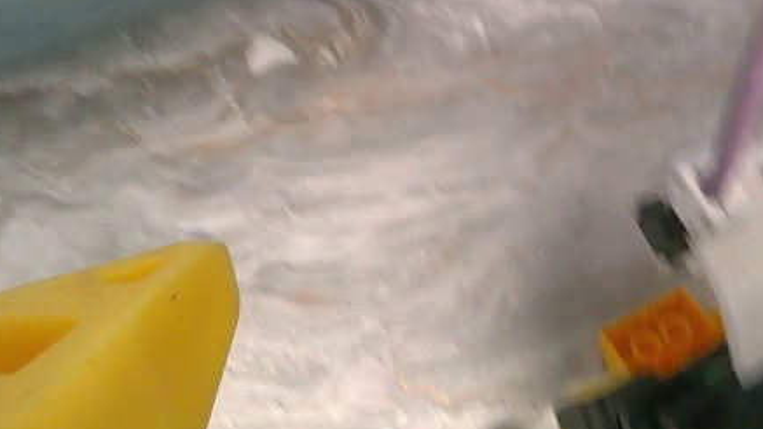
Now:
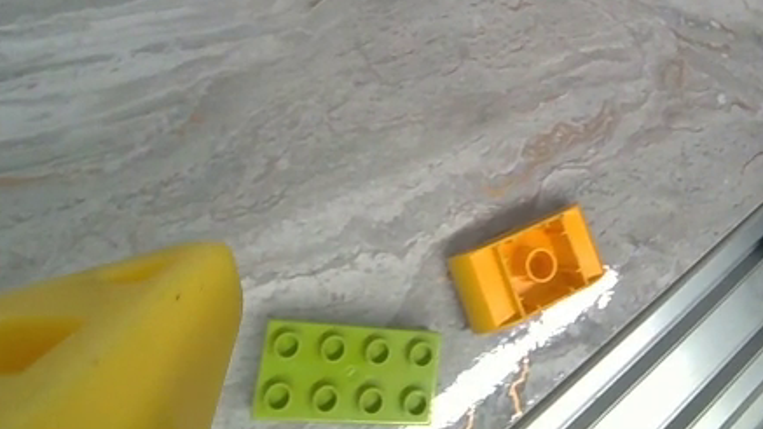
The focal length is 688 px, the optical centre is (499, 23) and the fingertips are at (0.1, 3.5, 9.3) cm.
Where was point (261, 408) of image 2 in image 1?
out of view
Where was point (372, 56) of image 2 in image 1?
[590, 208]
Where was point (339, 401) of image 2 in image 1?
out of view
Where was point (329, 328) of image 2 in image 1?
out of view
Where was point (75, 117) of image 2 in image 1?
[357, 248]
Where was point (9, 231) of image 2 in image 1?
[307, 341]
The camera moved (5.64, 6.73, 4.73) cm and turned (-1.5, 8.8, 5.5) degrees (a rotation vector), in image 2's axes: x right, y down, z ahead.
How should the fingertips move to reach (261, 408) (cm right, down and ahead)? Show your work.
In image 1: out of view, so can't triangulate
Depth ≈ 23.0 cm
Right of the camera ≈ -8.1 cm
Down from the camera ≈ 13.1 cm
From the fingertips = (right, down, depth) - fingertips = (-8.1, 13.1, 23.0) - (0.1, 3.5, 9.3) = (-8.2, 9.6, 13.7) cm
If I closed now, would that point be between the fingertips? no
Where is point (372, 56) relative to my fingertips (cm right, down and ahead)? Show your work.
In image 1: (590, 208)
Lens distortion: small
With the camera's turn undone = (590, 208) rotated by (1.5, -8.8, -5.5) degrees = (500, 183)
Disparity in x = 500 - 372 = 128 px
Pixels from centre = 500 - 499 = 1 px
Depth = (focal length * move right - pixels from centre * move ahead) / disparity = (688 * 5.64 - 1 * 4.73) / 128 = (3880.32 - 4.73) / 128 = 3875.59 / 128 = 30.3 cm
Right of the camera = (x - centre x) * depth / focal length = (372 - 499) * 30.3 / 688 = -5.6 cm
Down from the camera = (y - centre y) * depth / focal length = (56 - 23) * 30.3 / 688 = 1.5 cm
From the fingertips = (right, down, depth) - fingertips = (-5.6, 1.5, 30.3) - (0.1, 3.5, 9.3) = (-5.7, -2.0, 21.0) cm
If I closed now, would that point be between the fingertips? no
